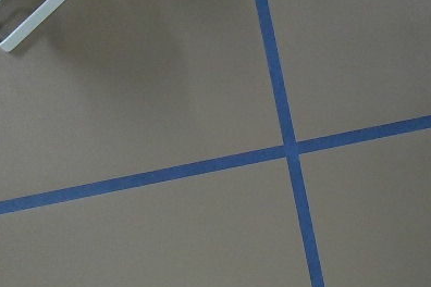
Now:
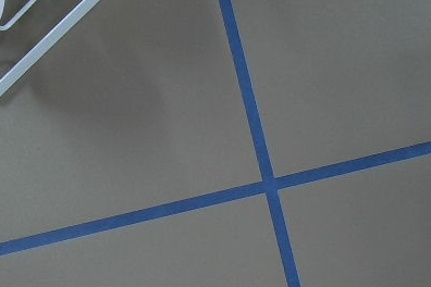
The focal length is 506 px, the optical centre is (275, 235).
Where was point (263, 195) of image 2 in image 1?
[284, 159]
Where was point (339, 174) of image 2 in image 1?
[362, 140]
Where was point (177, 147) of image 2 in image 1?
[197, 106]
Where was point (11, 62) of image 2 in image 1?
[27, 10]
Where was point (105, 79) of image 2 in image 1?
[124, 32]
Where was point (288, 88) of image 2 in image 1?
[314, 48]
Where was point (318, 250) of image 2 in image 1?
[338, 218]
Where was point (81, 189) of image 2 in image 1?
[96, 146]
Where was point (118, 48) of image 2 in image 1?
[138, 0]
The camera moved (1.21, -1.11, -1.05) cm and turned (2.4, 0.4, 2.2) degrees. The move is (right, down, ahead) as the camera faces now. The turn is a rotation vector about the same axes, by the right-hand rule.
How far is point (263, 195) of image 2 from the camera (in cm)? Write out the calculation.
In image 1: (284, 159)
Lens distortion: small
Without the rotation = (284, 159) rotated by (-2.4, -0.4, -2.2) degrees = (278, 180)
Parallax in x = 278 − 263 = 15 px
Pixels from centre = 278 − 275 = 3 px
Depth = (focal length × move right − pixels from centre × move ahead) ÷ parallax = (506 × 1.21 − 3 × (-1.05)) ÷ 15 = (612.26 − (-3.15)) ÷ 15 = 615.41 ÷ 15 = 41.0 cm
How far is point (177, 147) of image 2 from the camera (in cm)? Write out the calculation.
In image 1: (197, 106)
Lens distortion: small
Without the rotation = (197, 106) rotated by (-2.4, -0.4, -2.2) degrees = (190, 131)
Parallax in y = 131 − 147 = -16 px
Pixels from centre = 131 − 235 = -104 px
Depth = (focal length × move down − pixels from centre × move ahead) ÷ parallax = (506 × (-1.11) − (-104) × (-1.05)) ÷ (-16) = (-561.66 − 109.2) ÷ (-16) = -670.86 ÷ (-16) = 41.9 cm
